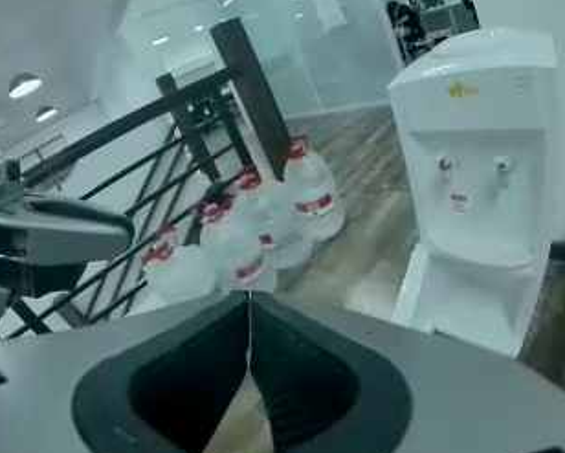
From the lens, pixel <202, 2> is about 3165 mm away.
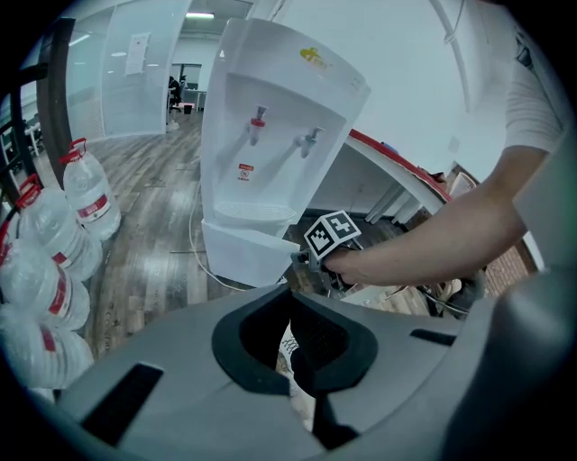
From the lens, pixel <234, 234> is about 383 mm away.
